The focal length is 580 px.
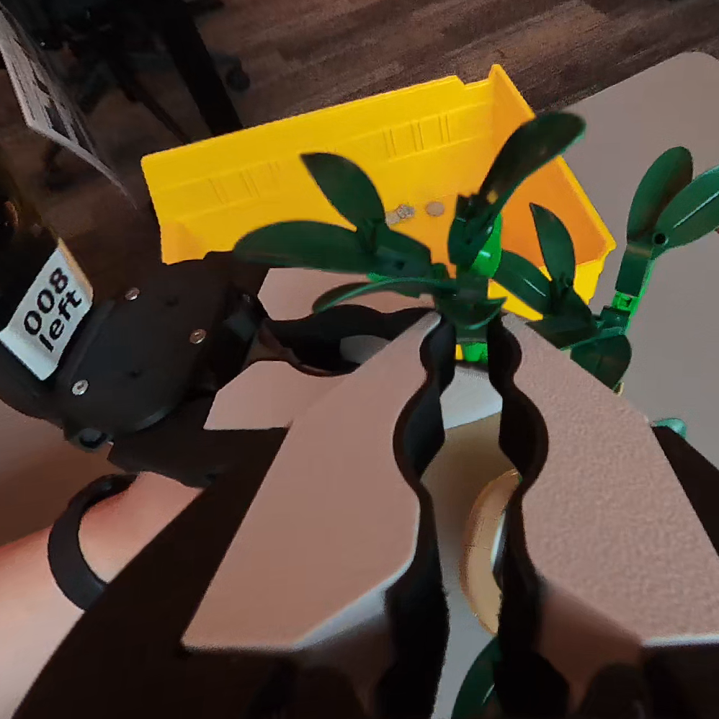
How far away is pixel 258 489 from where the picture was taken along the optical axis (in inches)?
3.49

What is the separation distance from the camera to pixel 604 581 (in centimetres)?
6.5

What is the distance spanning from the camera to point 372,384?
0.11m

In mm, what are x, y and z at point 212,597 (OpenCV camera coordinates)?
(-16, 28, 74)

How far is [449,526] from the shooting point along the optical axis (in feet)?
1.18

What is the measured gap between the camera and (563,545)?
2.78 inches

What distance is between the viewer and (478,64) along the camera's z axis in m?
1.86

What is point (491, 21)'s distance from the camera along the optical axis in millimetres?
1985

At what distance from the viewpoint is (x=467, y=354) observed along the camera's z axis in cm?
16.7

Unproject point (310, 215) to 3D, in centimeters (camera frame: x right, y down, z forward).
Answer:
(-3.3, -12.3, 51.8)

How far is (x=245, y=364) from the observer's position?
228 millimetres

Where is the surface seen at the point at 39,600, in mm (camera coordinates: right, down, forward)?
(-147, 117, 320)
